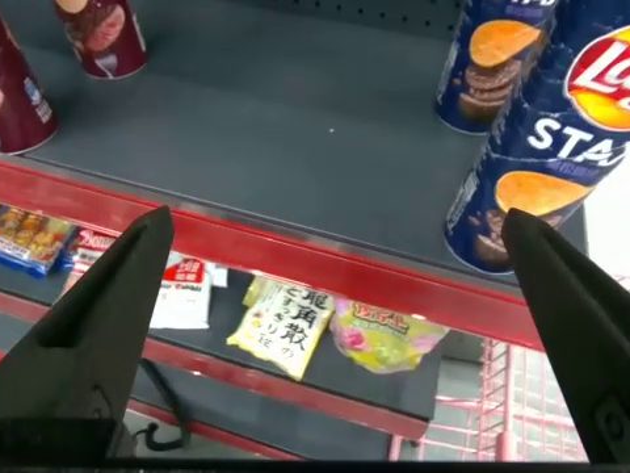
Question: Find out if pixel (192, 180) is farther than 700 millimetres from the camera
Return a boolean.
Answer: False

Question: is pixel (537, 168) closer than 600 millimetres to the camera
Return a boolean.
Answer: True

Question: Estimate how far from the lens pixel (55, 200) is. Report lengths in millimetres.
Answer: About 355 millimetres.

